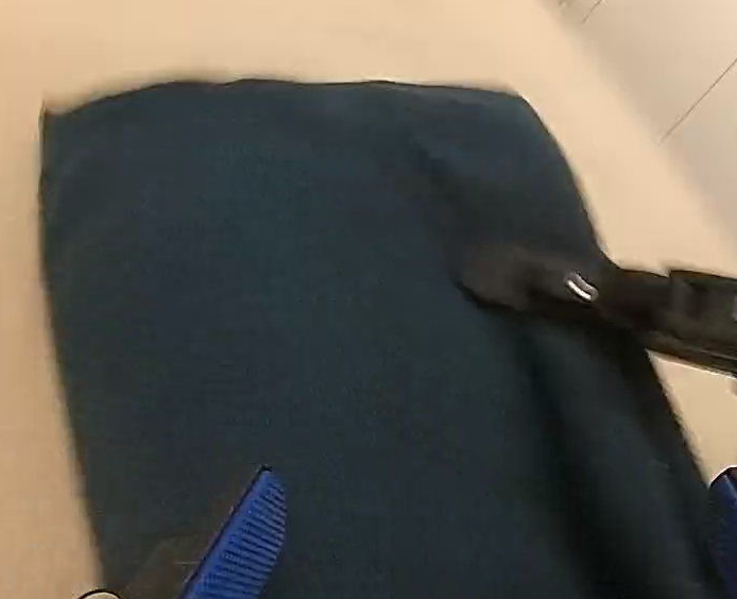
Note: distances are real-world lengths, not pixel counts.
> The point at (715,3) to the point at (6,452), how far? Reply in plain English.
Straight-line distance, the point at (715,3) to the point at (6,452): 72.4 inches.
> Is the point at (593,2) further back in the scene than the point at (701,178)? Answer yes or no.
yes
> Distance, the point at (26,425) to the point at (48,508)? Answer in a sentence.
distance from the point at (26,425) to the point at (48,508) is roughly 1.4 inches
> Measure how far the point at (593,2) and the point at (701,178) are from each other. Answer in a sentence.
The Euclidean distance from the point at (593,2) to the point at (701,178) measures 28.7 inches.
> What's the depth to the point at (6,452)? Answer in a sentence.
The depth of the point at (6,452) is 9.1 inches.
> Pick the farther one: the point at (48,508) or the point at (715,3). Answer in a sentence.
Checking the point at (48,508) against the point at (715,3), the farther from the camera turns out to be the point at (715,3).
